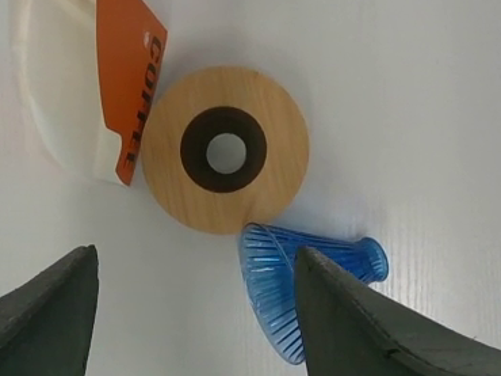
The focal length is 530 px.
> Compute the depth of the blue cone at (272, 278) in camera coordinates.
Seen from the camera, the blue cone at (272, 278) lies at a depth of 37.7 centimetres.
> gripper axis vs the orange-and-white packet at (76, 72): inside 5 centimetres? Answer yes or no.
no
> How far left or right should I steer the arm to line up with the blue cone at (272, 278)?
To be in line with the blue cone at (272, 278), the fingertips should slide 5.4 centimetres right.
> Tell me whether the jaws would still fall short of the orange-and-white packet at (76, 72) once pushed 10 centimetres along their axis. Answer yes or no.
yes
